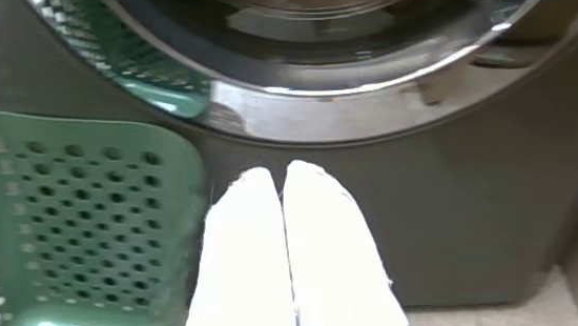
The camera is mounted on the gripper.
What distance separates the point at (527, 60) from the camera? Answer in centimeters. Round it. 61
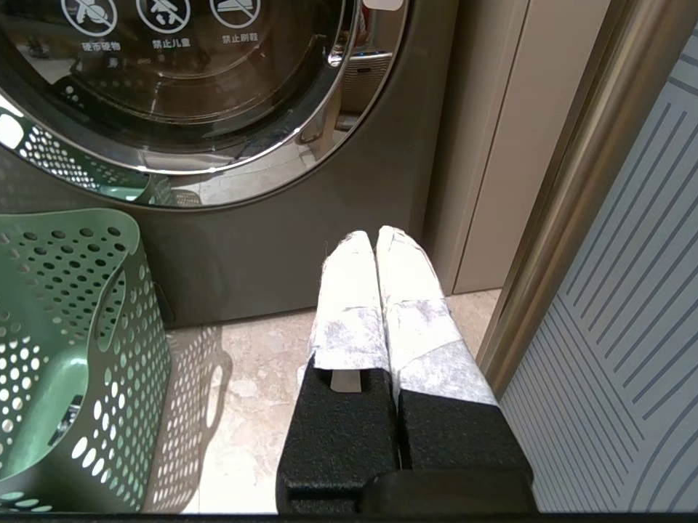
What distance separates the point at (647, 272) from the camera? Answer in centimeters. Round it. 30
